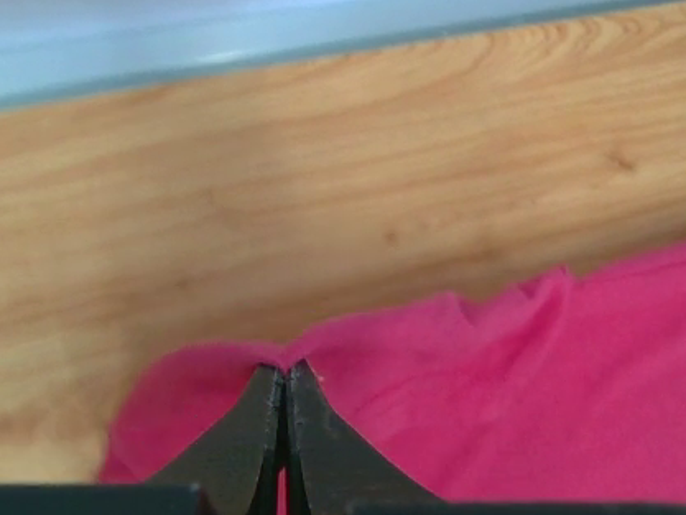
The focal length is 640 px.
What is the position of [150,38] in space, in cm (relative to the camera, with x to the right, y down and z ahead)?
(-9.1, -10.3, 30.0)

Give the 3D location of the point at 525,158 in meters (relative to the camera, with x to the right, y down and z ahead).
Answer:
(0.096, -0.052, 0.354)

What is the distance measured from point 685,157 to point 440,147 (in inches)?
6.12

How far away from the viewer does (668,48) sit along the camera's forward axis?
1.325 feet

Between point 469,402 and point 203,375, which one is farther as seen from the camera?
point 469,402

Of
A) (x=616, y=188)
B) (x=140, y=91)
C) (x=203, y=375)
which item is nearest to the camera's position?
(x=203, y=375)

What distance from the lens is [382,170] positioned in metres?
0.325

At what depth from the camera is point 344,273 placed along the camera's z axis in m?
0.306

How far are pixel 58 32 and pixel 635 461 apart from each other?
0.336 meters

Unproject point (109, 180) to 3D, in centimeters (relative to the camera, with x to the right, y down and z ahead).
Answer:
(-10.4, -3.5, 28.1)

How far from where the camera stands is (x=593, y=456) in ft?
1.017

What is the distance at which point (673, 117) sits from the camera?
0.393 meters

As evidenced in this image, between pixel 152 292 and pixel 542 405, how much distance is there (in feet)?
0.619

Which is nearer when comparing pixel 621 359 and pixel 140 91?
pixel 140 91

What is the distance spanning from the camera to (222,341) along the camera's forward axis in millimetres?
280

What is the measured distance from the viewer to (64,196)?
27.3cm

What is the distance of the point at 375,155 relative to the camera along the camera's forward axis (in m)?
0.326

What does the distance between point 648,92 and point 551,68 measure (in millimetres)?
65

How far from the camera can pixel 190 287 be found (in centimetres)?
28.1

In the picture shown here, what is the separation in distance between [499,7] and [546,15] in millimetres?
33

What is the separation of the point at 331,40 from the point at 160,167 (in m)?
0.114

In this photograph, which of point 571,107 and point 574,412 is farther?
point 571,107

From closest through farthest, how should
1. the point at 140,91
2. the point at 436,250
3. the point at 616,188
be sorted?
the point at 140,91 < the point at 436,250 < the point at 616,188
